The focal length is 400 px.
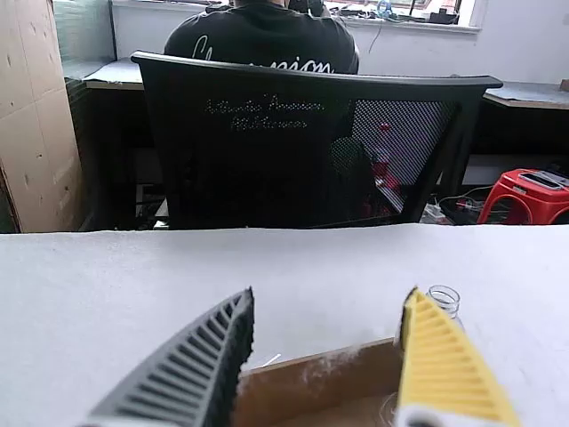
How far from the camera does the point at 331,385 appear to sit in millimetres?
273

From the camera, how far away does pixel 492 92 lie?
6.041 feet

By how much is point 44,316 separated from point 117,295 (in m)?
0.06

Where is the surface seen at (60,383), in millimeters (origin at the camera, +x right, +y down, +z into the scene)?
(-169, 128, 303)

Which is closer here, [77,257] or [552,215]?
[77,257]

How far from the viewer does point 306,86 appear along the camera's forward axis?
19.69 inches

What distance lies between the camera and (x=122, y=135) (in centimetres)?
158.4

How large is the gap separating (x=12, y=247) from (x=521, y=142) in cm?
224.5

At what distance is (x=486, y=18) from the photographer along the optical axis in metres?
2.02

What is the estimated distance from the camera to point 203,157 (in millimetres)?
605

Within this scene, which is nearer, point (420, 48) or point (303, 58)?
point (303, 58)

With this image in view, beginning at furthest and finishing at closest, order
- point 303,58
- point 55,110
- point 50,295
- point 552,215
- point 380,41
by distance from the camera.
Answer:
point 380,41, point 552,215, point 55,110, point 303,58, point 50,295

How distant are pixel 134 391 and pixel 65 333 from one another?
316 mm

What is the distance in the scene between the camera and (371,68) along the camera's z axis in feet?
6.72

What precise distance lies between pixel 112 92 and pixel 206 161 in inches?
42.48

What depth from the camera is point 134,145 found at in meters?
1.62

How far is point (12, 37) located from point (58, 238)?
2.365ft

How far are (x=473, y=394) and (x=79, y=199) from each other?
1455 millimetres

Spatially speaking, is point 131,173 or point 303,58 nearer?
point 303,58

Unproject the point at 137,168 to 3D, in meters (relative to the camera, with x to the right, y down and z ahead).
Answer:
(-0.621, -0.190, 1.691)

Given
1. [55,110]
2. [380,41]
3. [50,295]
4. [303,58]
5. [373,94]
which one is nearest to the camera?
[50,295]

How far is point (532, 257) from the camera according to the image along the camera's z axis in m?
0.49

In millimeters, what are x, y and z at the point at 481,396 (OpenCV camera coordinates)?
(38, 36, 78)
